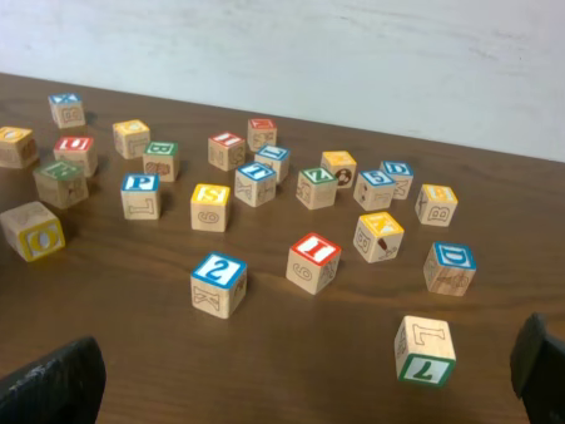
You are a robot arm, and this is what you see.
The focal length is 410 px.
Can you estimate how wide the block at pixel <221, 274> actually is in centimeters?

3.9 cm

